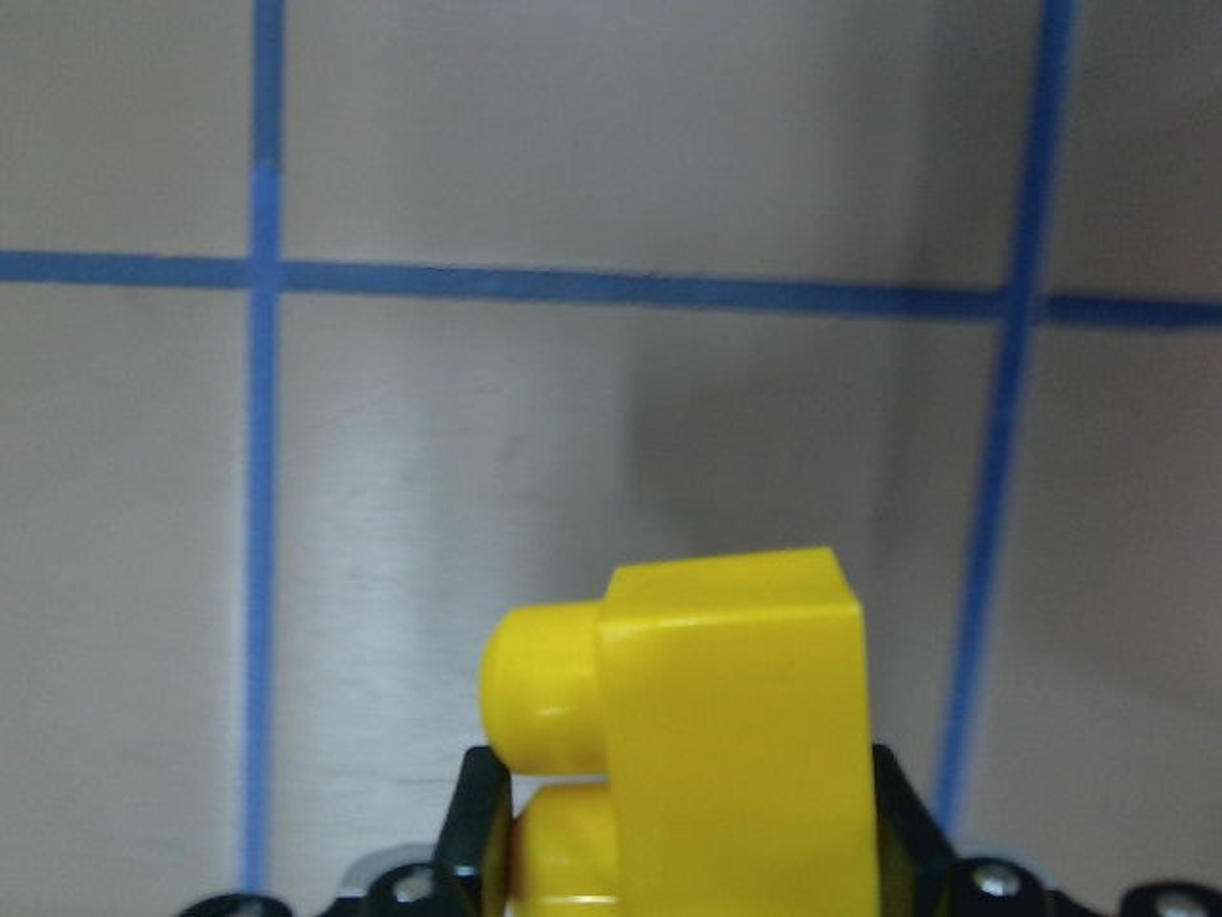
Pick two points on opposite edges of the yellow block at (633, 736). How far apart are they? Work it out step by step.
True size: about 5.8 cm
Edge pixels: (488, 739), (870, 732)
Size in the image = sqrt((870 - 488)^2 + (739 - 732)^2) = 382 px
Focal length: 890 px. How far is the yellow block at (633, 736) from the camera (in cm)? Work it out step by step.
Distance = focal length * true size / size in the image = 890 * 5.8 / 382 = 13.5 cm
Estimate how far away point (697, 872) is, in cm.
12.8
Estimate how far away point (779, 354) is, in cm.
28.2
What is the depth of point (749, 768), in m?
0.12
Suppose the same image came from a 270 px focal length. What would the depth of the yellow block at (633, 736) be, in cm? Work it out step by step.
Distance = focal length * true size / size in the image = 270 * 5.8 / 382 = 4.1 cm
